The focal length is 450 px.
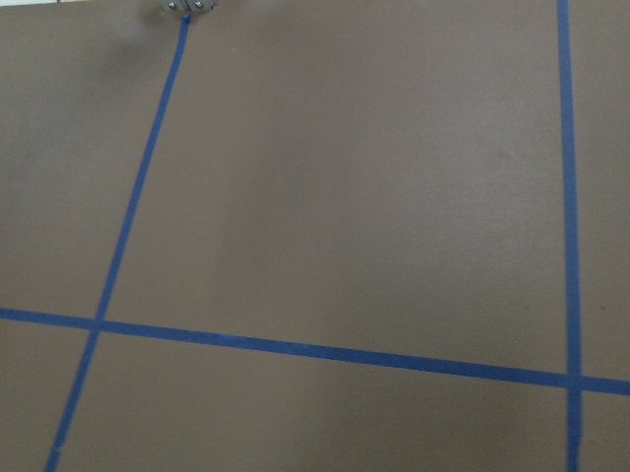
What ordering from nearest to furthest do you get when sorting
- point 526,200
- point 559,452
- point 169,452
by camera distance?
point 559,452 → point 169,452 → point 526,200

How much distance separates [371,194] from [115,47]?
358 millimetres

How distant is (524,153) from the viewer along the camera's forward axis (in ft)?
1.30

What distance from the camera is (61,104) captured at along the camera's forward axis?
20.10 inches

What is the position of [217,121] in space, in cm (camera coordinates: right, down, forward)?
(-10.1, -11.6, 46.5)

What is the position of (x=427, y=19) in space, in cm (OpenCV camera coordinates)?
(11.5, -22.1, 46.5)

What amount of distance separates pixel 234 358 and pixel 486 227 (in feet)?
0.77

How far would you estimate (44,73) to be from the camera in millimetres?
533

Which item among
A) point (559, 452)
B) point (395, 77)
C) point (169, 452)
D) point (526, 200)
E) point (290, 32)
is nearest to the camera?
point (559, 452)

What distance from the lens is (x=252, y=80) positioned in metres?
0.48

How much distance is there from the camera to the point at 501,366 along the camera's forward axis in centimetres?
33.9

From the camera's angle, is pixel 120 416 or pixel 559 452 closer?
pixel 559 452

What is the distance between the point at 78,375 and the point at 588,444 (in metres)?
0.40

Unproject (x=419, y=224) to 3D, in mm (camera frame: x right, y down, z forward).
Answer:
(89, -8, 389)

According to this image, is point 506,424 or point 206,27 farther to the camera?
point 206,27

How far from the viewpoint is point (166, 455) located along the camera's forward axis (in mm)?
357

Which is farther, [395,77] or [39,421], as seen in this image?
[395,77]

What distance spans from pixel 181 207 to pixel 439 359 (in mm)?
269

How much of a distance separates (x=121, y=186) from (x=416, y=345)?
1.057 ft

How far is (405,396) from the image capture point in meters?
0.34

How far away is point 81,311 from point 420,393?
307 millimetres

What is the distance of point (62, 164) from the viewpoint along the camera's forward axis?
47.9cm

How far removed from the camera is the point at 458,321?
1.169ft
